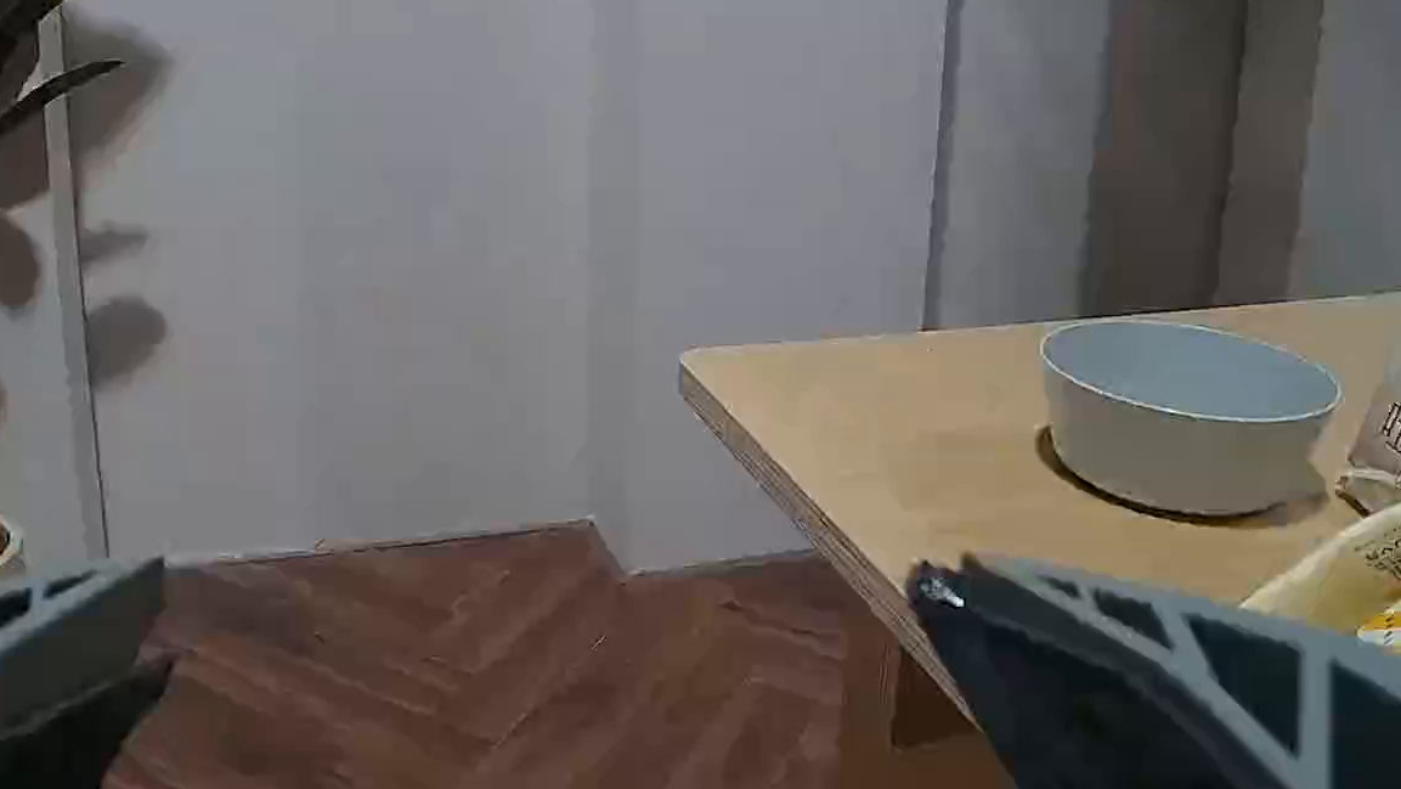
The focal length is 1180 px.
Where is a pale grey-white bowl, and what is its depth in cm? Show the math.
Location: (1130, 418)
Edge pixels: (1047, 390), (1312, 443)
Size in pixels = sqrt((1312 - 1047)**2 + (443 - 390)**2) = 270 px
True size ~ 10.1 cm
Depth = focal length * true size / size in pixels = 1180 * 10.1 / 270 = 44.1 cm
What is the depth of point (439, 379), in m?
1.900
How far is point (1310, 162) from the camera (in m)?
2.059
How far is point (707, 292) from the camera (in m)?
1.787
